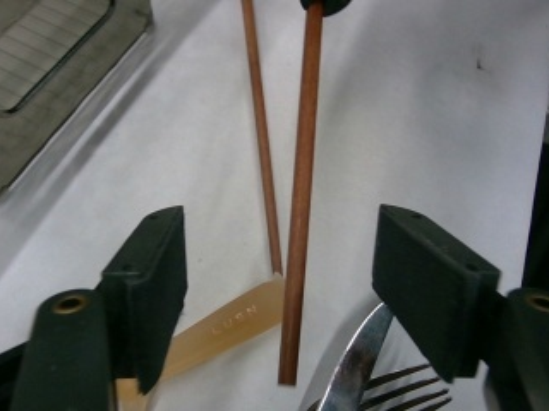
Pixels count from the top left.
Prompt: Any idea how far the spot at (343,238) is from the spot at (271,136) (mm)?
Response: Roughly 68 millimeters in a straight line.

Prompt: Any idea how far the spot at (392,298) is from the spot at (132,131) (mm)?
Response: Roughly 157 millimeters in a straight line.

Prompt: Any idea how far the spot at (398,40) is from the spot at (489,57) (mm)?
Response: Roughly 60 millimeters in a straight line.

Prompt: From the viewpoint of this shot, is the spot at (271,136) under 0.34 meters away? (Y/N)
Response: Y

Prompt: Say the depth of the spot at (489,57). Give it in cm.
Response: Somewhere near 25.0 centimeters.

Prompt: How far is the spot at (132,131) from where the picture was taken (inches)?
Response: Maybe 7.6 inches.

